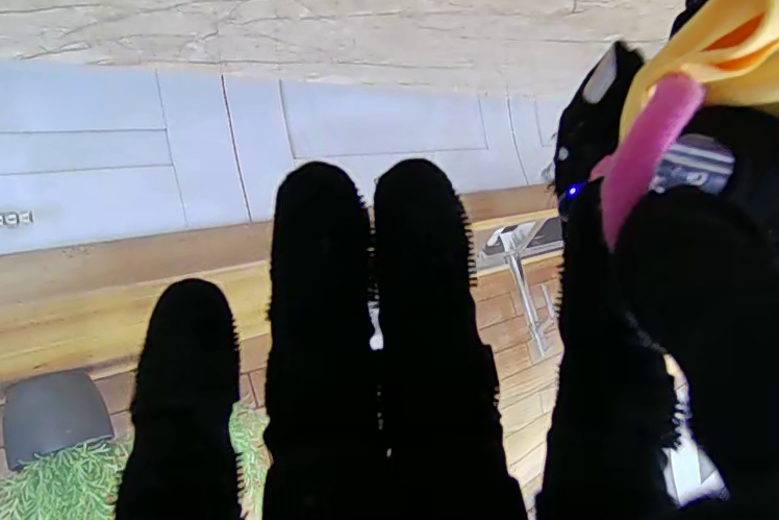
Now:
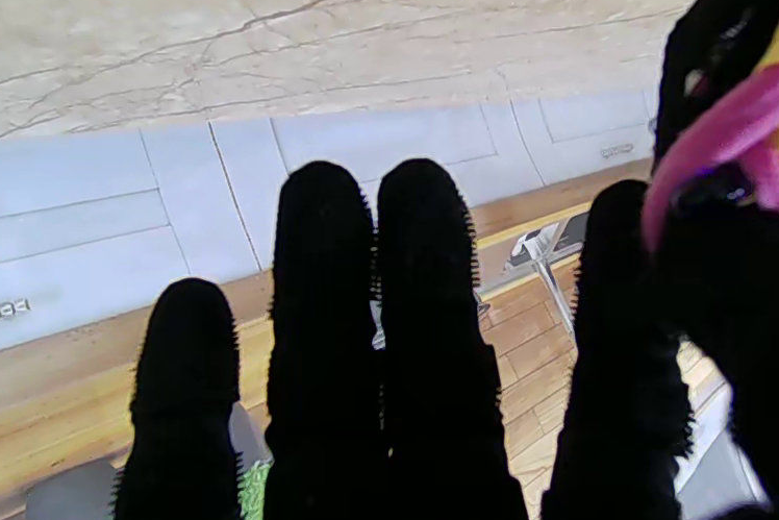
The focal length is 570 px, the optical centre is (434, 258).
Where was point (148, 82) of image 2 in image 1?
[175, 30]
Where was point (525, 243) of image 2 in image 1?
[501, 235]
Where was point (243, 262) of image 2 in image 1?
[235, 212]
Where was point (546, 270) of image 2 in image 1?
[516, 263]
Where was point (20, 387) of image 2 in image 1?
[14, 291]
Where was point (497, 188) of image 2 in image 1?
[484, 180]
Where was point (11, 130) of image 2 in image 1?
[41, 53]
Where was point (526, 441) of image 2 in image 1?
hidden
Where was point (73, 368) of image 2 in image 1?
[65, 282]
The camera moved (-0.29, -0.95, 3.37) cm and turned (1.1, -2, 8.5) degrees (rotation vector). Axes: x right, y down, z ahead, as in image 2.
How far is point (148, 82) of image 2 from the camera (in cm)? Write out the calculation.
Same point in image 1: (175, 30)
Lens distortion: small
With the camera's turn undone = (175, 30) rotated by (-1.1, 2, -8.5) degrees = (171, 84)
Disparity in x = 171 - 148 = 23 px
Pixels from centre = 171 - 434 = -263 px
Depth = (focal length * move right - pixels from centre * move ahead) / disparity = (570 * (-0.29) - (-263) * 3.37) / 23 = (-165.3 - (-886.31)) / 23 = 721.01 / 23 = 31.3 cm
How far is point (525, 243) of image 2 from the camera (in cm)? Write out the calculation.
Same point in image 1: (501, 235)
Lens distortion: small
With the camera's turn undone = (501, 235) rotated by (-1.1, 2, -8.5) degrees = (518, 235)
Disparity in y = 235 - 243 = -8 px, too small to triangulate
Depth: about 60.1 cm
